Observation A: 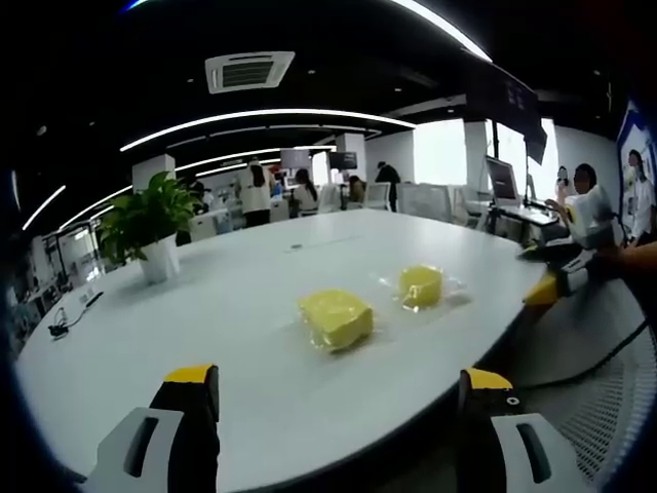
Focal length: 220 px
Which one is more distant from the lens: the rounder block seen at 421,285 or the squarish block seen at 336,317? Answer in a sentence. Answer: The rounder block is the farther one.
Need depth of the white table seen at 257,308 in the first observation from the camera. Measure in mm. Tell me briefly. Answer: Around 365 mm.
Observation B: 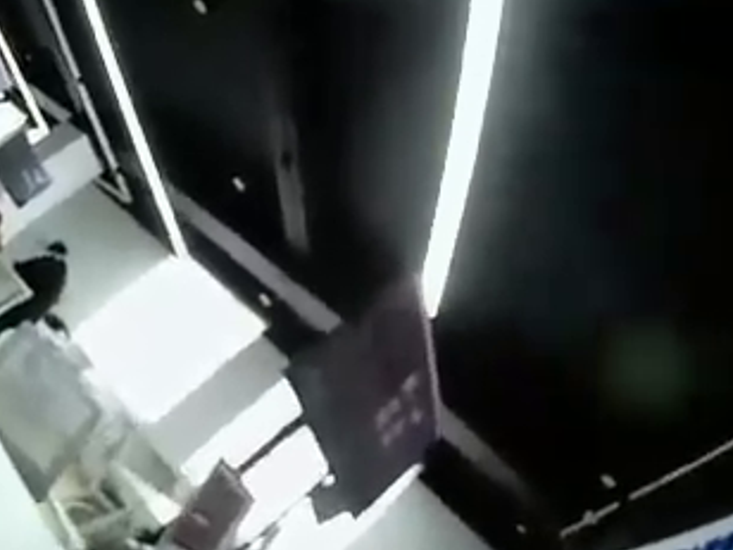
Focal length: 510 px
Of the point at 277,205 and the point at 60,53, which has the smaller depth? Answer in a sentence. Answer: It looks like the point at 277,205 is nearer.
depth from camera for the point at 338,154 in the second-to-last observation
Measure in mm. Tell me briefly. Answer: Looks like 3488 mm.
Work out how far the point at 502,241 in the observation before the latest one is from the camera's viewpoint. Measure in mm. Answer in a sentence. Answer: It's 634 mm away.
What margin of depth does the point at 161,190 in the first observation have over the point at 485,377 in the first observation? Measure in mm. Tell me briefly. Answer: Roughly 365 mm farther from the camera.
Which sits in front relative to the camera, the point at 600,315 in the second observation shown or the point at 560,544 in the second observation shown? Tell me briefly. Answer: The point at 600,315 in the second observation shown.
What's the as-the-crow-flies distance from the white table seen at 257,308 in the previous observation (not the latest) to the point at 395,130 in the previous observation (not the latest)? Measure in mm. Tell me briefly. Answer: Around 6385 mm.
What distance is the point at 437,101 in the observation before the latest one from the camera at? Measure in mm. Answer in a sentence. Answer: The camera is 2988 mm from the point at 437,101 in the observation before the latest one.
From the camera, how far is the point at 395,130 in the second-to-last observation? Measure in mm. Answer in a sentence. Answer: I'd say 5073 mm.
